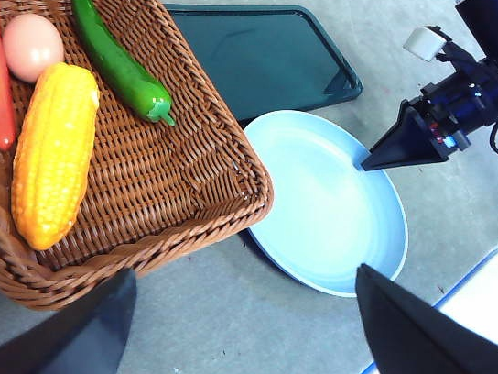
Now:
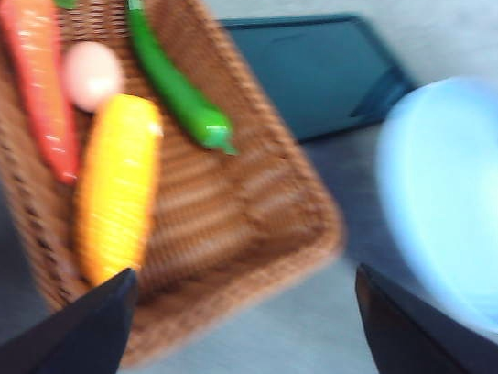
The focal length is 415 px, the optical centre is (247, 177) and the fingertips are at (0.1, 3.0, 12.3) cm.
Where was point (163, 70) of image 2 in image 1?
[106, 44]
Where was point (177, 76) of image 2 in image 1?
[120, 51]
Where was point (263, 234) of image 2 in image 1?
[201, 202]
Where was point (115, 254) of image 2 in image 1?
[53, 212]
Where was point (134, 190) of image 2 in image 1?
[71, 152]
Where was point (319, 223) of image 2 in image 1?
[255, 188]
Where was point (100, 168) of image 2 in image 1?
[38, 131]
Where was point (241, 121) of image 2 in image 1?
[182, 95]
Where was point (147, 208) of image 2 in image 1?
[85, 170]
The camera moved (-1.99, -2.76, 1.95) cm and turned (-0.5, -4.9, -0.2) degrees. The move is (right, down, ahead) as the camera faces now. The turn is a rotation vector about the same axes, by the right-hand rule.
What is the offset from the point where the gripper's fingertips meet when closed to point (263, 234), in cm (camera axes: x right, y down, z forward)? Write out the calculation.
Match in image 1: (201, 202)
Lens distortion: small
Corrected for the turn = (201, 202) rotated by (0.5, 4.9, 0.2) degrees = (237, 198)
Disparity in y = 198 − 234 = -36 px
Pixels from centre = 198 − 177 = 21 px
Depth = (focal length × move down − pixels from centre × move ahead) / disparity = (415 × (-2.76) − 21 × 1.95) / (-36) = (-1145.4 − 40.95) / (-36) = -1186.35 / (-36) = 33.0 cm
Right of the camera = (x − centre x) × depth / focal length = (263 − 247) × 33.0 / 415 = 1.3 cm
Down from the camera = (y − centre y) × depth / focal length = (234 − 177) × 33.0 / 415 = 4.5 cm
Offset = (right, down, depth) − fingertips = (1.3, 4.5, 33.0) − (0.1, 3.0, 12.3) = (1.2, 1.5, 20.7) cm
Is that point where the fingertips would close? no
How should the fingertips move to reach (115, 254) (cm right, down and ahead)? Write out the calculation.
Match in image 1: (53, 212)
Lens distortion: small
Corrected for the turn = (53, 212) rotated by (0.5, 4.9, 0.2) degrees = (95, 207)
Disparity in y = 207 − 254 = -47 px
Pixels from centre = 207 − 177 = 30 px
Depth = (focal length × move down − pixels from centre × move ahead) / disparity = (415 × (-2.76) − 30 × 1.95) / (-47) = (-1145.4 − 58.5) / (-47) = -1203.9 / (-47) = 25.6 cm
Right of the camera = (x − centre x) × depth / focal length = (115 − 247) × 25.6 / 415 = -8.1 cm
Down from the camera = (y − centre y) × depth / focal length = (254 − 177) × 25.6 / 415 = 4.7 cm
Offset = (right, down, depth) − fingertips = (-8.1, 4.7, 25.6) − (0.1, 3.0, 12.3) = (-8.2, 1.7, 13.3) cm
Is that point where the fingertips would close? no
